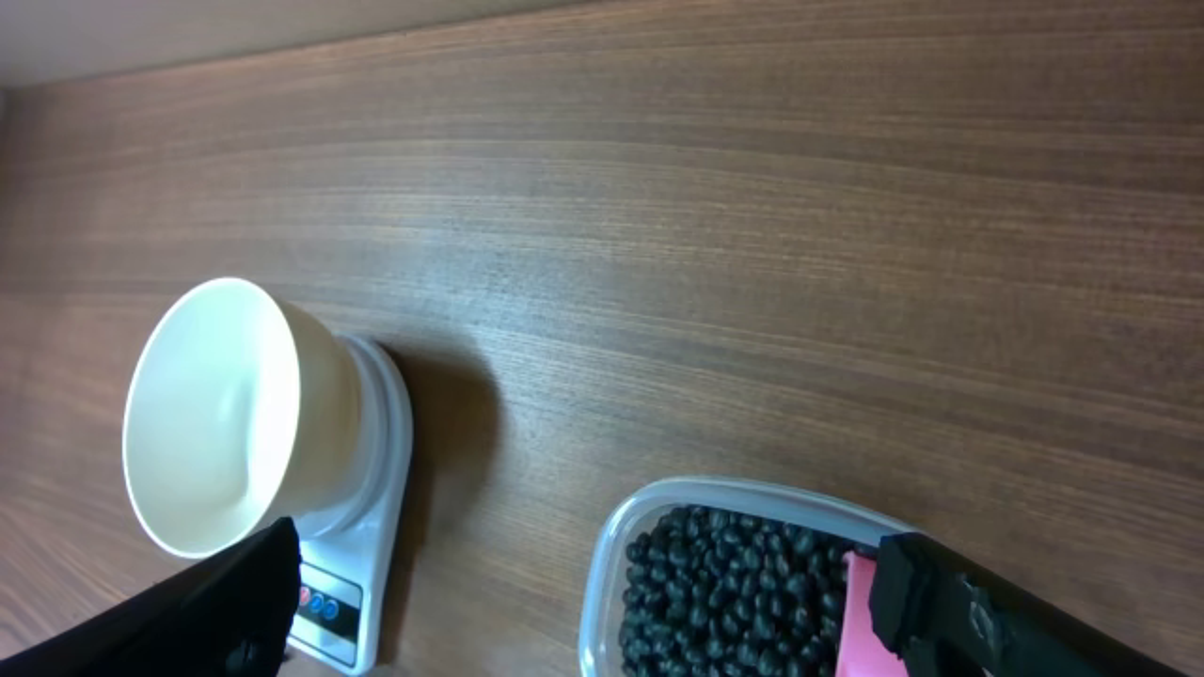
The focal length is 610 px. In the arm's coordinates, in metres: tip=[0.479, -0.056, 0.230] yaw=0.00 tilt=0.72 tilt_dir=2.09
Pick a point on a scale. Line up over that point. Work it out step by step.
Scale: at (348, 533)
Going straight down, the gripper lands at: (762, 494)
Error right in the picture ≈ -0.276 m
Error up in the picture ≈ -0.039 m
Picture right, in the arm's axes = (cos(yaw), sin(yaw)) = (cos(0.00), sin(0.00)) = (1.000, 0.000)
Picture up, in the arm's axes = (-sin(yaw), cos(yaw)) = (0.000, 1.000)
Move = error right × picture right + error up × picture up = -0.276 × (1.000, 0.000) + (-0.039) × (0.000, 1.000) = (-0.276, -0.039) m
Goal = tip + move = (0.479, -0.056) + (-0.276, -0.039) = (0.203, -0.095) m
Distance to move = √((-0.276)² + (-0.039)²) = 0.279 m
Already lined up (within 0.02 m)? 0.279 ≥ 0.02, so no
